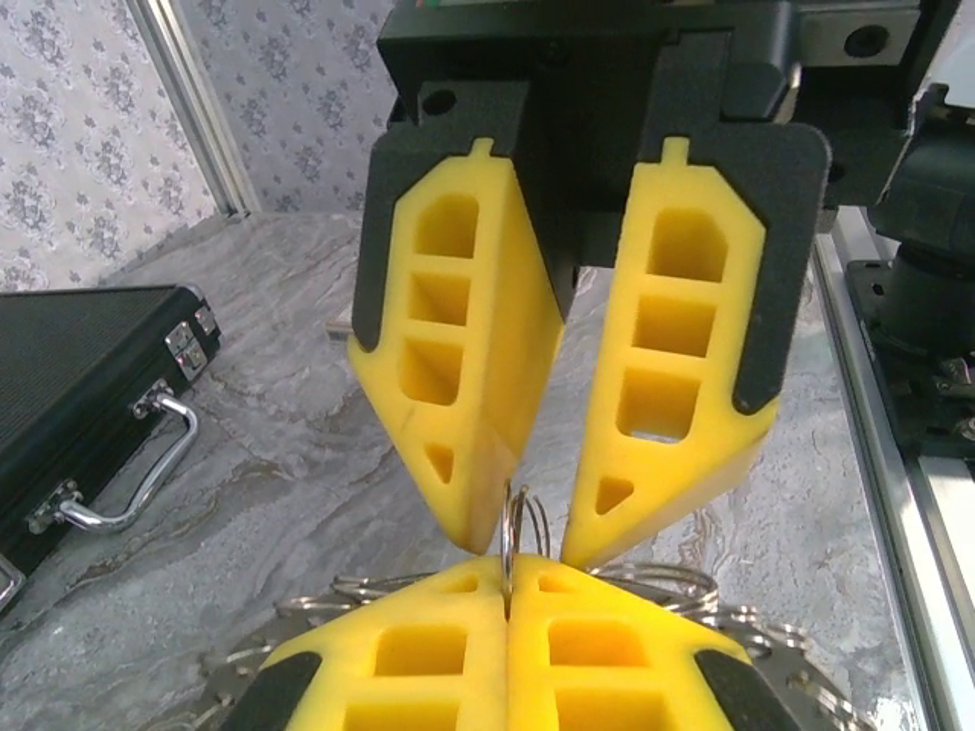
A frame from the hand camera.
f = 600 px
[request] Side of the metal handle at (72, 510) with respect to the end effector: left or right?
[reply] left
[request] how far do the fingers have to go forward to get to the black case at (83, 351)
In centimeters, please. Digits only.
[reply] 29.9
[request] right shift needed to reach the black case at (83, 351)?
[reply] No.
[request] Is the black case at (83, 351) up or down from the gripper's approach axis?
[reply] down
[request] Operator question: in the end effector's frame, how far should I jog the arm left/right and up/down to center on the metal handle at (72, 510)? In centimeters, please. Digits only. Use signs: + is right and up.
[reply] (-24.8, -15.1)
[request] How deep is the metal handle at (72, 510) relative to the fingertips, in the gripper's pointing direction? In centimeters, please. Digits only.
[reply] 20.0
